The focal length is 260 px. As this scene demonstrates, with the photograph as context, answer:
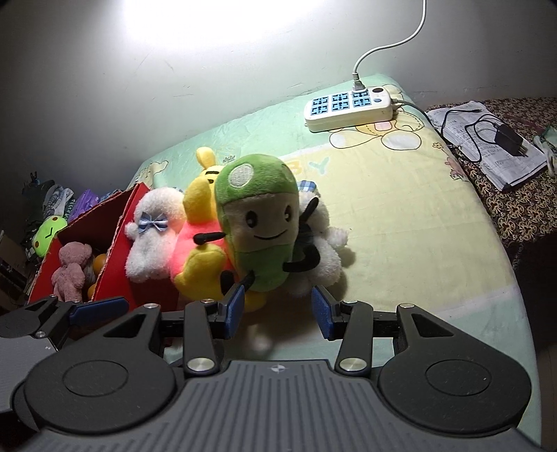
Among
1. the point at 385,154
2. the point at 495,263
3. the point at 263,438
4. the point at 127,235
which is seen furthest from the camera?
the point at 385,154

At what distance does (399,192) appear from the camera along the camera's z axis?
307mm

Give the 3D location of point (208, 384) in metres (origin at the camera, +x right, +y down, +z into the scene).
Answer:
(-0.016, 0.036, 0.049)

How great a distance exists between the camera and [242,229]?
0.702ft

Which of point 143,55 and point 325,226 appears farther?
point 143,55

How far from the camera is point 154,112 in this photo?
24.42 inches

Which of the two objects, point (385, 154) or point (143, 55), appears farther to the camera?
point (143, 55)

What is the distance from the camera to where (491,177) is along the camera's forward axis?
37.5 cm

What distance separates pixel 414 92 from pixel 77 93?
3.186 feet

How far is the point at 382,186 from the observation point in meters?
0.33

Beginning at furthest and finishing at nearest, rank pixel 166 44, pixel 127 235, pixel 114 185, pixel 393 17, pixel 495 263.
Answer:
pixel 114 185 > pixel 166 44 > pixel 393 17 > pixel 127 235 > pixel 495 263

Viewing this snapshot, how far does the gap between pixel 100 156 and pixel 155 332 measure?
2.998 feet

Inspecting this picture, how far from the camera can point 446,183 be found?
285 mm

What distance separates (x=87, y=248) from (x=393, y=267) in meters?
0.49

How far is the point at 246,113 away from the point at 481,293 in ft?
2.10

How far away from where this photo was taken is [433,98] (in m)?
0.56

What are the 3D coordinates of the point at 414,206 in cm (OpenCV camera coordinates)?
(16.4, -2.4, 28.6)

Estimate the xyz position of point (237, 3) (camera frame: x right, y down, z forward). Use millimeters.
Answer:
(-91, -491, 412)

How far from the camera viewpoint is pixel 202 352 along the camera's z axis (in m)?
0.06

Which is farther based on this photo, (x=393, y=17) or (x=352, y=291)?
(x=393, y=17)

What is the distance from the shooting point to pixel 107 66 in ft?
1.60

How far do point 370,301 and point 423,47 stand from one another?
62.1cm

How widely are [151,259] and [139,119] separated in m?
0.58
